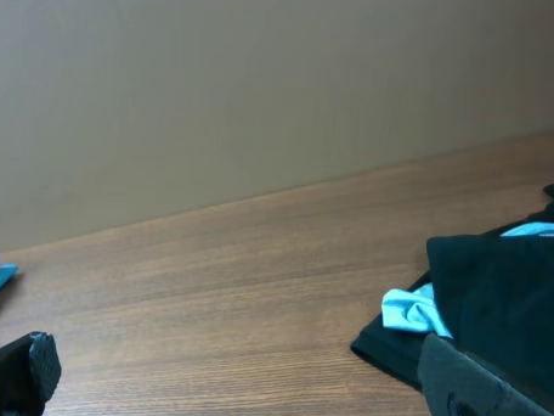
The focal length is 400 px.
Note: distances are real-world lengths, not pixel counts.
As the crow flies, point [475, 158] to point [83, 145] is 23.0 inches.
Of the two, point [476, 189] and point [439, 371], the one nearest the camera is point [439, 371].
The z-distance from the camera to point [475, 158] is 22.1 inches.
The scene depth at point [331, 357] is 12.7 inches.
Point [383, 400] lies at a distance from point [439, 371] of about 8.4 inches.
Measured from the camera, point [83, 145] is 23.9 inches away.
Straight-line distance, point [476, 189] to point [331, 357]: 11.6 inches.
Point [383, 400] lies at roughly 11.0 inches from the camera.
